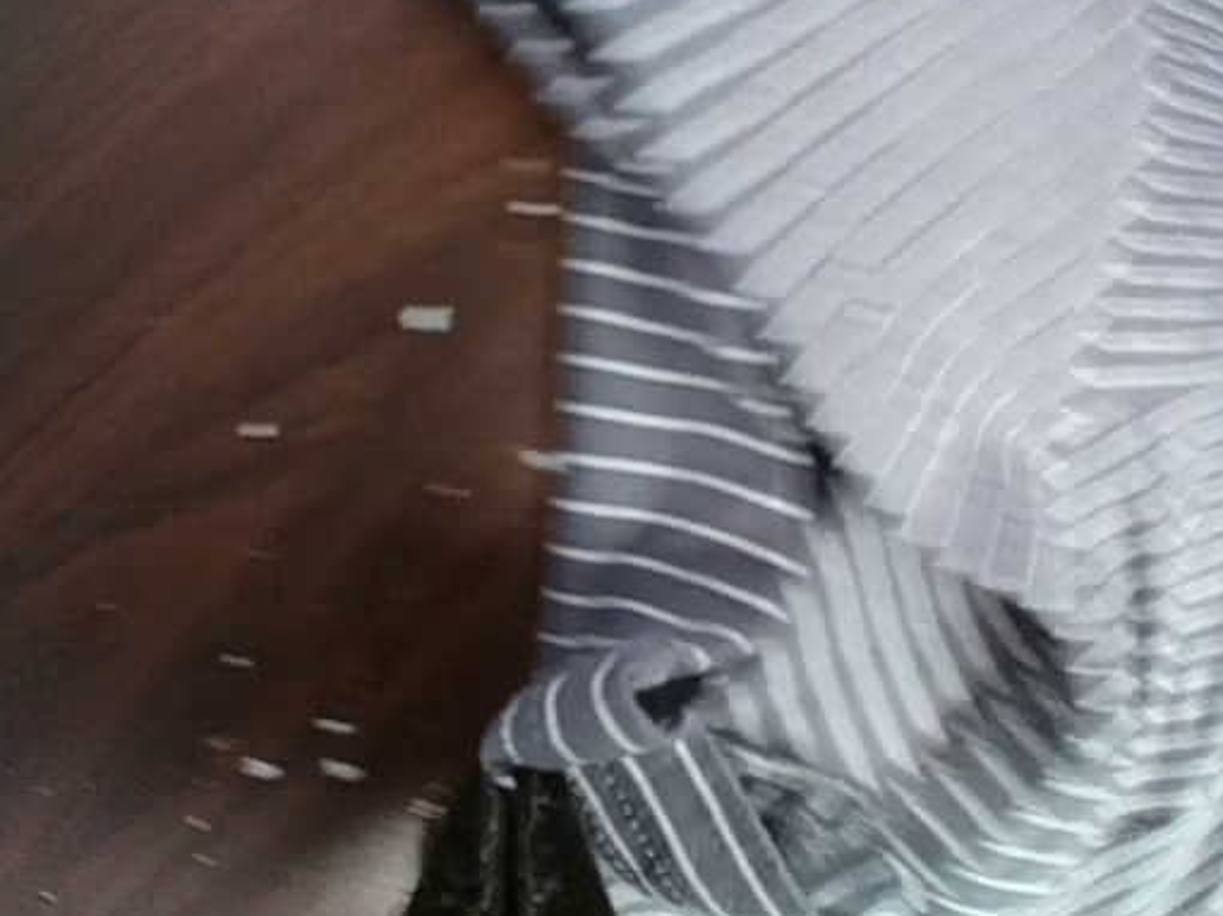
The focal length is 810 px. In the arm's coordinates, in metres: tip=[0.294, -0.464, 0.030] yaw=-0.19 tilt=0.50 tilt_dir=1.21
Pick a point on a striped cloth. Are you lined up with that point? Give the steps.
Striped cloth: at (893, 660)
Spot straight below the gripper: (500, 744)
Offset right in the picture ~ 0.057 m
Offset up in the picture ~ 0.011 m
Picture right, in the arm's axes = (cos(yaw), sin(yaw)) = (cos(-0.19), sin(-0.19)) = (0.982, -0.189)
Picture up, in the arm's axes = (-sin(yaw), cos(yaw)) = (0.189, 0.982)
Move = offset right * picture right + offset up * picture up = 0.057 * (0.982, -0.189) + 0.011 * (0.189, 0.982) = (0.058, 0.000) m
New position = tip + move = (0.294, -0.464) + (0.058, 0.000) = (0.352, -0.464) m
Distance to move = sqrt(0.058**2 + 0.000**2) = 0.058 m
Lined up (within 0.02 m)? 0.058 >= 0.02, so no
